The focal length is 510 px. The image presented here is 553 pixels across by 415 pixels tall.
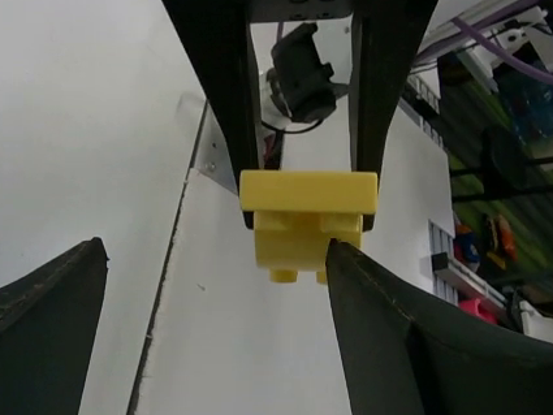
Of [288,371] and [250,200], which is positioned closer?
[250,200]

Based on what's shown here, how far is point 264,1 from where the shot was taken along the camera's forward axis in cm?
17.4

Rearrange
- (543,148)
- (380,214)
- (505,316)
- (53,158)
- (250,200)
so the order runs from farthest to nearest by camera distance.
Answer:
(543,148)
(505,316)
(380,214)
(53,158)
(250,200)

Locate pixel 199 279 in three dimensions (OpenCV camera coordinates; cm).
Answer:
(-7.6, 7.0, 49.7)

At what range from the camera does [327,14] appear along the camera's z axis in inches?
7.40

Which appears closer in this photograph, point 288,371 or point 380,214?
point 288,371

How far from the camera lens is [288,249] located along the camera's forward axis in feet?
0.493

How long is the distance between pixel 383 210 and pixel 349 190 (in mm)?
717

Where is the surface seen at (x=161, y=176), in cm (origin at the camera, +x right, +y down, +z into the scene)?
(-11.6, -3.1, 50.6)

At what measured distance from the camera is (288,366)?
21.75 inches

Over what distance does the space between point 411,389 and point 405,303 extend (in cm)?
1.8

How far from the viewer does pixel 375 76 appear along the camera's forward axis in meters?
0.144

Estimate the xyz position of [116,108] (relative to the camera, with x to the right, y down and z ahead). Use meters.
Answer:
(-0.158, -0.098, 0.489)

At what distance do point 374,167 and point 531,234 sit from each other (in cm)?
433.6

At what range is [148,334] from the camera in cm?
44.2

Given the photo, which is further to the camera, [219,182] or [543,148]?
[543,148]

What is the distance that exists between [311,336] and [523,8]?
54.4 cm

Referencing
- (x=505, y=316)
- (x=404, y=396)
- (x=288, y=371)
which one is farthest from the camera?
(x=505, y=316)

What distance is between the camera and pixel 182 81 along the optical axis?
1.881 feet

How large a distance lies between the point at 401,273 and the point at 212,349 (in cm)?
40.5

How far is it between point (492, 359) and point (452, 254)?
0.935m

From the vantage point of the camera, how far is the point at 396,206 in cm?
86.1

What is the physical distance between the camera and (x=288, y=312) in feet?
1.892
